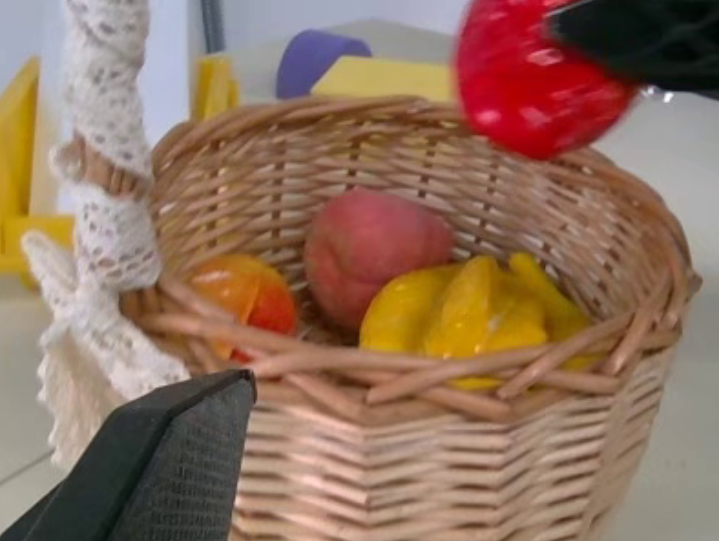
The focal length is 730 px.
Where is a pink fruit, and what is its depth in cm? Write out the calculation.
Position in the image: (376, 256)
Edge pixels: (308, 289), (424, 207)
Span in the image = √((424 - 308)² + (289 - 207)²) = 142 px
Physical span ≈ 6.4 cm
Depth = focal length · physical span / span in the image = 730 · 6.4 / 142 = 32.9 cm
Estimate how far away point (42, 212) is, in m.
0.39
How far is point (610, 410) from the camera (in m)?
0.20
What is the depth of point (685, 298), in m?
0.22
